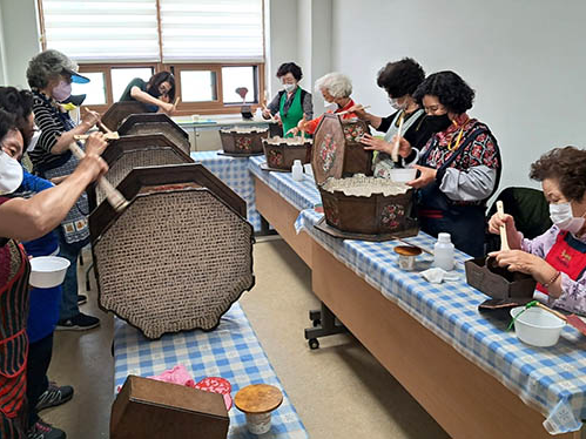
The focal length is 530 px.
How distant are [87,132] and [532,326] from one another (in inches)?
102

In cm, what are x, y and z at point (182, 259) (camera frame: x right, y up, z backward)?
(-34, -12, -162)

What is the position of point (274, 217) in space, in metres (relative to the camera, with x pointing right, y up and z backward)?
(-0.15, 0.01, -4.35)

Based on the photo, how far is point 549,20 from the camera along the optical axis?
315cm

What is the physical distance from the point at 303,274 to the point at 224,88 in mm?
3819

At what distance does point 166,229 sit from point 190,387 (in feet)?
1.78

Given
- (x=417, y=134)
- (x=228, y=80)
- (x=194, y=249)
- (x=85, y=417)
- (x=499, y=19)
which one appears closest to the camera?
(x=194, y=249)

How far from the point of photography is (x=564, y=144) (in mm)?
3110

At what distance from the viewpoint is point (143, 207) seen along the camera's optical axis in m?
1.54

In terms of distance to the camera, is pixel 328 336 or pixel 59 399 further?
pixel 328 336

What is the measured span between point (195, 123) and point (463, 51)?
11.0 feet

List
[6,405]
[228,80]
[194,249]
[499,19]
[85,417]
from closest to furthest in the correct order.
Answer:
1. [6,405]
2. [194,249]
3. [85,417]
4. [499,19]
5. [228,80]

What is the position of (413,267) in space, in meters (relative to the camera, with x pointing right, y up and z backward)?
(0.46, -0.18, -2.05)

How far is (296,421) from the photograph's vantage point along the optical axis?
132 centimetres

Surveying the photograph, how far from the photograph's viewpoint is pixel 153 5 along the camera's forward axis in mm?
6368

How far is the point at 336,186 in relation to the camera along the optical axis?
249cm

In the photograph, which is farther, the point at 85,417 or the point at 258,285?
the point at 258,285

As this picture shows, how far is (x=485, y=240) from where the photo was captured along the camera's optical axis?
259cm

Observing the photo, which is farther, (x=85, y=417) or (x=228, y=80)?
(x=228, y=80)

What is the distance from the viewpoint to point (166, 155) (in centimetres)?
263

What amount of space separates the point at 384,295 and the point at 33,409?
143cm

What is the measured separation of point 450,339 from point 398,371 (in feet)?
1.61

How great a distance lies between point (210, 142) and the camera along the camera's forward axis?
6488 mm
